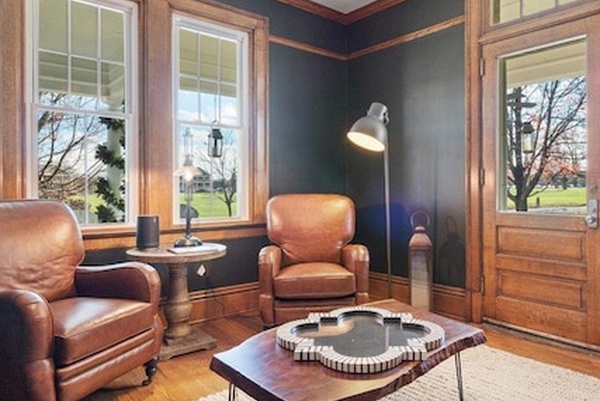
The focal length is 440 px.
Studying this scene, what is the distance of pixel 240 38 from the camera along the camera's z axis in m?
4.03

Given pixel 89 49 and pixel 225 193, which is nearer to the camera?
pixel 89 49

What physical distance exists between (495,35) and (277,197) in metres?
2.15

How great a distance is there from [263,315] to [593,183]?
7.90 ft

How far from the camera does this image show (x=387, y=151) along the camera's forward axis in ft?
12.4

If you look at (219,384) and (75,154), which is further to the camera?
(75,154)

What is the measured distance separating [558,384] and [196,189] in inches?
117

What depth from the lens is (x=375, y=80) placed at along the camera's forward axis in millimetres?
4290

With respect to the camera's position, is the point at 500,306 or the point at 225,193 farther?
the point at 225,193

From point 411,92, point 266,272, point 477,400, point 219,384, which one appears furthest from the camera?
point 411,92

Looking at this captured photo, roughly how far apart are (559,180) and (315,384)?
7.88 feet

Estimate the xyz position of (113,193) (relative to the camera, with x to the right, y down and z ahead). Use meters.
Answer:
(-1.37, -0.06, 3.52)

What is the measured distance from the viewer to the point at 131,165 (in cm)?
352

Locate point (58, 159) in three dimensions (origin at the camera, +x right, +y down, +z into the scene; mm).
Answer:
(-1651, -289, 3326)

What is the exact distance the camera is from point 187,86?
3.81 meters

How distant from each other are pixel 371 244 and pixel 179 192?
1846 millimetres

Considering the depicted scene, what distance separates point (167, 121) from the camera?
3615 millimetres

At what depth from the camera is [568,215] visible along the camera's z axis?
9.28 ft

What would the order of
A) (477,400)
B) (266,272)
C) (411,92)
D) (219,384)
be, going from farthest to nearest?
(411,92) → (266,272) → (219,384) → (477,400)

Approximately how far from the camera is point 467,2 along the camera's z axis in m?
3.39

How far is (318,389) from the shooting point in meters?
1.45

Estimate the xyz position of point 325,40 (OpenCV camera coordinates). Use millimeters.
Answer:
(270, -1639, 4484)

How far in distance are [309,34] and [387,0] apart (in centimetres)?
82
